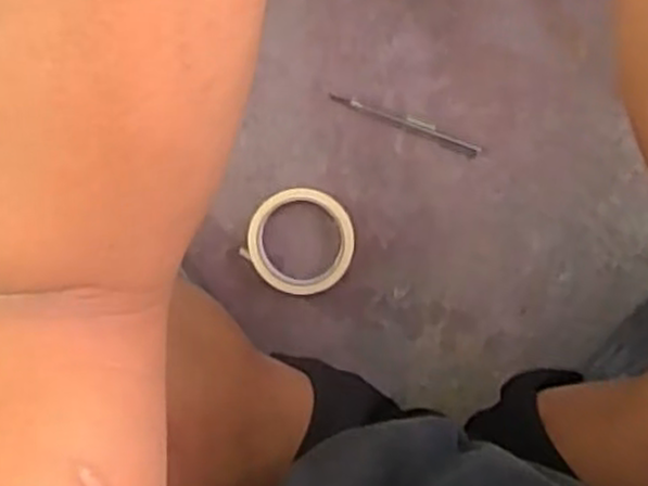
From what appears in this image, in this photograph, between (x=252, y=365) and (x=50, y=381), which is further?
(x=252, y=365)

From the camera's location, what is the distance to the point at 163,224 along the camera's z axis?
25.9 centimetres

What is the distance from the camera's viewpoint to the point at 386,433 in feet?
1.369

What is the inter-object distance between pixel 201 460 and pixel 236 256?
1.210 feet

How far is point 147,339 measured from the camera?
0.277 m

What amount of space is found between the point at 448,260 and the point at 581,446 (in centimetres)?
29.6

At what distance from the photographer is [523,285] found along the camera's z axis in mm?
763

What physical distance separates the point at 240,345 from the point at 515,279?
377mm

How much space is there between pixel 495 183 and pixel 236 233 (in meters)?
0.246

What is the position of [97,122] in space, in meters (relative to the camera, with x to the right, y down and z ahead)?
(-0.060, -0.032, 0.212)

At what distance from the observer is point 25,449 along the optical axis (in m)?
0.228

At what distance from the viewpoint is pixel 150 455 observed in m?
0.264

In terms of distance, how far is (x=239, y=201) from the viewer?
2.519 feet

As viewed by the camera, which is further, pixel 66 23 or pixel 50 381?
pixel 50 381

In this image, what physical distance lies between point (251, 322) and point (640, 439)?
0.409 m

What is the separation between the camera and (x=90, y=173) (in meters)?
0.224

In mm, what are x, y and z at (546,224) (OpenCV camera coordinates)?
(203, -17, 753)

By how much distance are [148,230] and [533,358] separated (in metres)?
0.589

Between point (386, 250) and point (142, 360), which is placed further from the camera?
point (386, 250)

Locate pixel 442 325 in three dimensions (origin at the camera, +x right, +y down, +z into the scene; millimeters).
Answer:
(111, 78, 772)

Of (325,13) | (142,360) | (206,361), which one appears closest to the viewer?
(142,360)

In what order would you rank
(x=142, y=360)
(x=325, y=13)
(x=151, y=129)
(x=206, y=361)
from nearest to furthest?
(x=151, y=129) → (x=142, y=360) → (x=206, y=361) → (x=325, y=13)

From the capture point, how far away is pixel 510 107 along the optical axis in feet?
2.421
